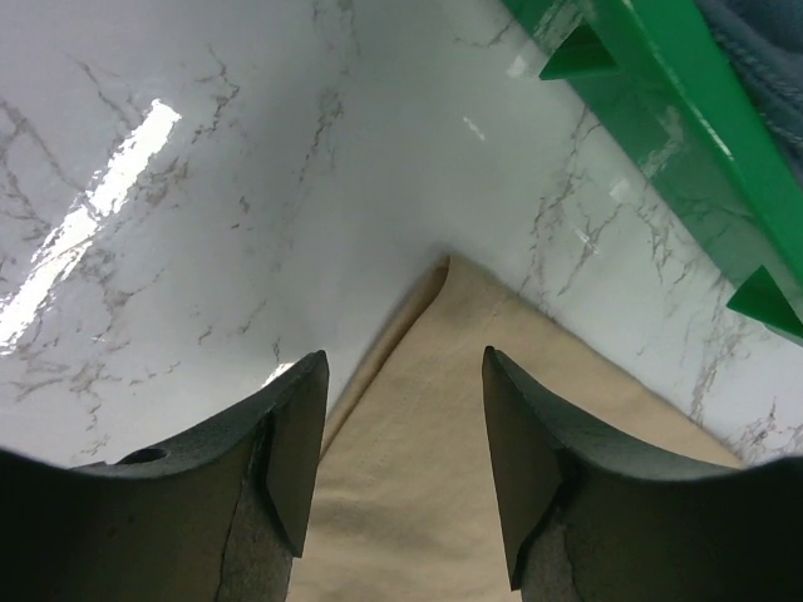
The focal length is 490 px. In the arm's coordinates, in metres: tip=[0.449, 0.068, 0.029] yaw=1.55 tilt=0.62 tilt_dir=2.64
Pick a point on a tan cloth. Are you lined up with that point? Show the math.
Tan cloth: pixel (405, 519)
Going straight down, the gripper lands at: (388, 345)
Gap right in the image ≈ 0.006 m
Gap up in the image ≈ -0.079 m
Image right, in the arm's axes = (cos(yaw), sin(yaw)) = (cos(1.55), sin(1.55)) = (0.021, 1.000)
Image up, in the arm's axes = (-sin(yaw), cos(yaw)) = (-1.000, 0.021)
Move = gap right × image right + gap up × image up = 0.006 × (0.021, 1.000) + (-0.079) × (-1.000, 0.021) = (0.079, 0.004) m
Goal = tip + move = (0.449, 0.068) + (0.079, 0.004) = (0.528, 0.072) m
Distance to move = √(0.079² + 0.004²) = 0.079 m
Lined up (within 0.02 m)? 0.079 ≥ 0.02, so no
